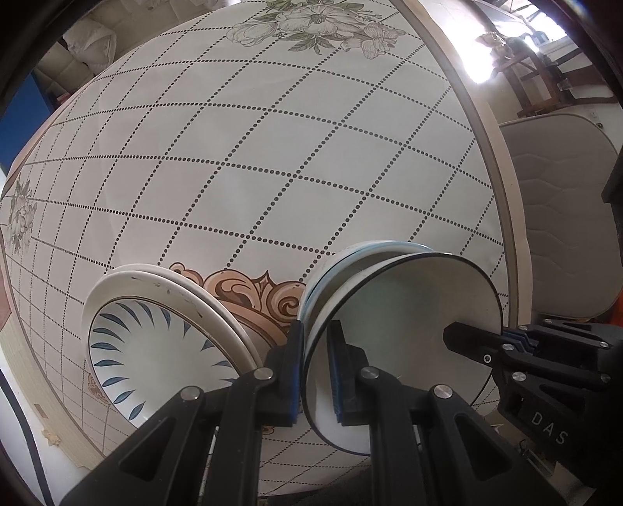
The surface at (253, 155) lies at a distance from the surface at (439, 189) of about 6.9 inches.
The surface at (424, 136) lies at a distance from the surface at (276, 208) of about 6.3 inches.
The surface at (260, 132) lies at a distance from the surface at (464, 120) of about 8.6 inches.
